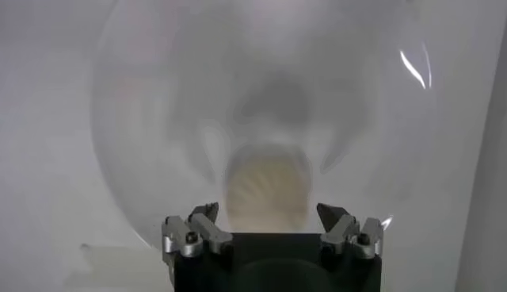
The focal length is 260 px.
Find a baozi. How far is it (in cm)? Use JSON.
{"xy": [268, 186], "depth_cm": 26.1}
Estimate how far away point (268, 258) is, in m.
0.14
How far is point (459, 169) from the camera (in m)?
0.30
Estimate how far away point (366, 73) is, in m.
0.26
